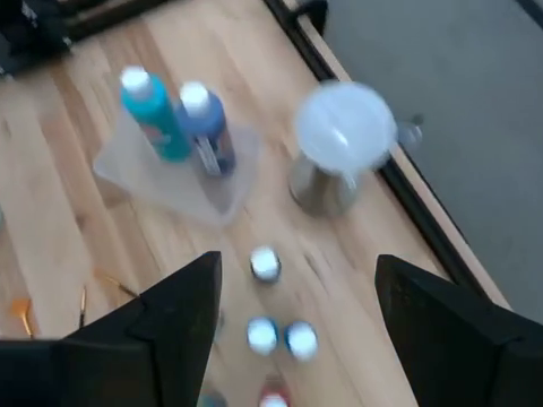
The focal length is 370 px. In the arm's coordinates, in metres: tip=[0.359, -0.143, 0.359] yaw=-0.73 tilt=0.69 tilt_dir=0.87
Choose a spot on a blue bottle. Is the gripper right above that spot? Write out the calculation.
Blue bottle: at (144, 95)
Where the gripper would land: (281, 317)
Offset right in the picture ≈ -0.145 m
Offset up in the picture ≈ 0.216 m
Picture right, in the arm's axes = (cos(yaw), sin(yaw)) = (cos(-0.73), sin(-0.73)) = (0.745, -0.667)
Picture up, in the arm's axes = (-sin(yaw), cos(yaw)) = (0.667, 0.745)
Move = offset right * picture right + offset up * picture up = -0.145 * (0.745, -0.667) + 0.216 * (0.667, 0.745) = (0.036, 0.258) m
Target = tip + move = (0.359, -0.143) + (0.036, 0.258) = (0.395, 0.115) m
Distance to move = sqrt(0.036^2 + 0.258^2) = 0.260 m
Lined up (within 0.02 m)? 0.260 >= 0.02, so no
